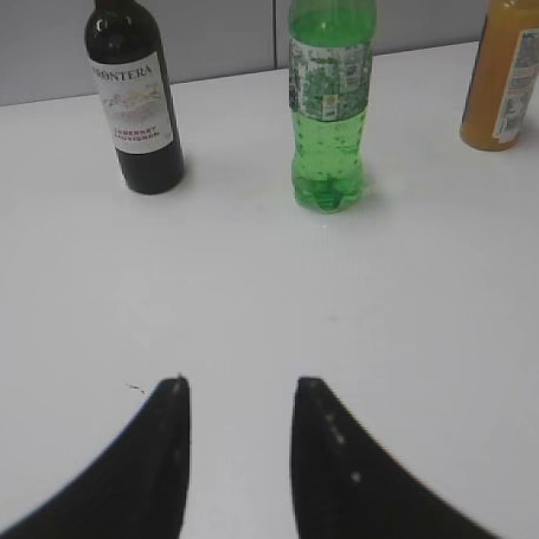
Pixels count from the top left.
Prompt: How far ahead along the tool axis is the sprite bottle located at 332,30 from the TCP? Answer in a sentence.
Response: Only counting the approach direction, the sprite bottle located at 332,30 is forward of the fingertip plane by 33.6 centimetres.

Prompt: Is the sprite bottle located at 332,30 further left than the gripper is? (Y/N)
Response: N

